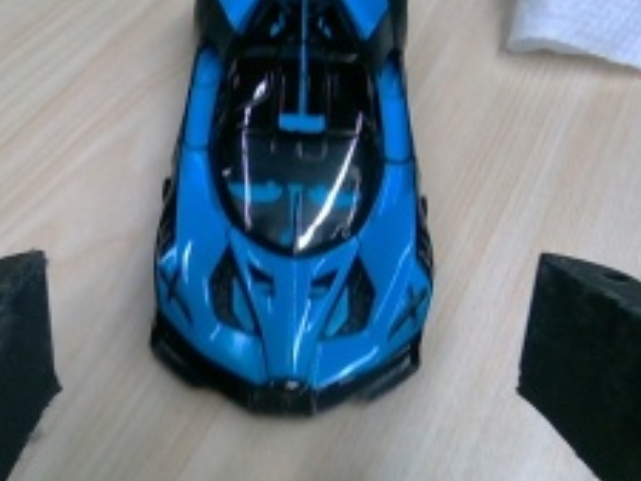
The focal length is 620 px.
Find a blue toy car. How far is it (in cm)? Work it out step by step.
Pixel: (294, 268)
Edge pixels: (175, 165), (417, 174)
Apparent size = sqrt((417 - 175)**2 + (174 - 165)**2) = 242 px
True size ~ 6.3 cm
Depth = focal length * true size / apparent size = 620 * 6.3 / 242 = 16.1 cm
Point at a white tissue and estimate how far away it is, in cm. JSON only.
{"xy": [625, 1], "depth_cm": 21.1}
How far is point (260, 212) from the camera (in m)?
0.154
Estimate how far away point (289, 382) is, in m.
0.141
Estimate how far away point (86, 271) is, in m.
0.171
